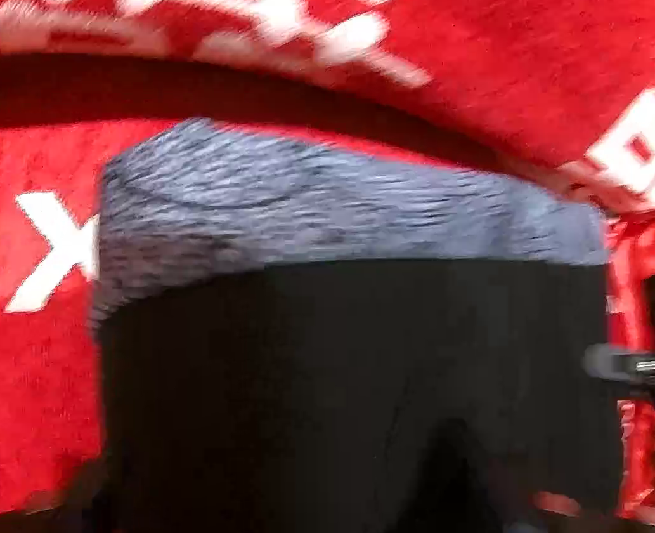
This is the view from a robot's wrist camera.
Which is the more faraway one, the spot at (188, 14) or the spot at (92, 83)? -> the spot at (92, 83)
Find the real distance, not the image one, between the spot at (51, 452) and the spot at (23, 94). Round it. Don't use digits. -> fifteen centimetres
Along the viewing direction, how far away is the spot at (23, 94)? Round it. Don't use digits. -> twelve centimetres
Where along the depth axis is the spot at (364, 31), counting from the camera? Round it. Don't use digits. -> thirteen centimetres
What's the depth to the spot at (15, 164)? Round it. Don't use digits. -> twelve centimetres
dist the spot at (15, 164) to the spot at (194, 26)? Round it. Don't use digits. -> nine centimetres
